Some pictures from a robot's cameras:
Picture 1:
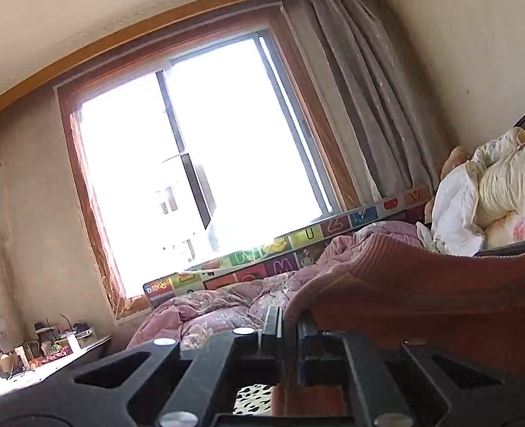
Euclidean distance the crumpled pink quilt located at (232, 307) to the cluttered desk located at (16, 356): 1.25 meters
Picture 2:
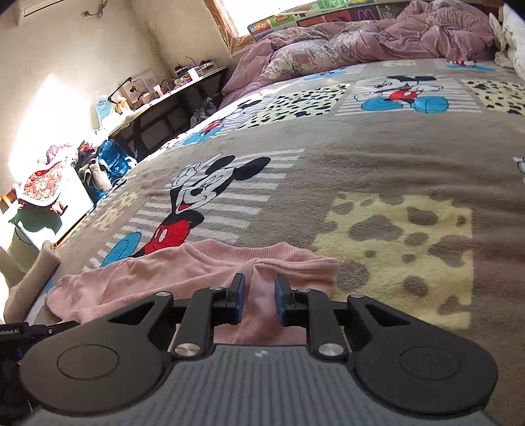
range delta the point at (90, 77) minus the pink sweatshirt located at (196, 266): 1.07 meters
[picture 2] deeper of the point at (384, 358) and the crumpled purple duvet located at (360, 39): the crumpled purple duvet located at (360, 39)
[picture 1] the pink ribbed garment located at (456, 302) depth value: 0.14 meters
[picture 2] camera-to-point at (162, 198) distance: 0.45 meters
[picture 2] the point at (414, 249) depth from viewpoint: 0.16 meters
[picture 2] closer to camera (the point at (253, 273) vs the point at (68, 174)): the point at (253, 273)
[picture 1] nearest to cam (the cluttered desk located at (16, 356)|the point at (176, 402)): the point at (176, 402)
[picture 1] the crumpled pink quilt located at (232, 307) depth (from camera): 1.72 meters
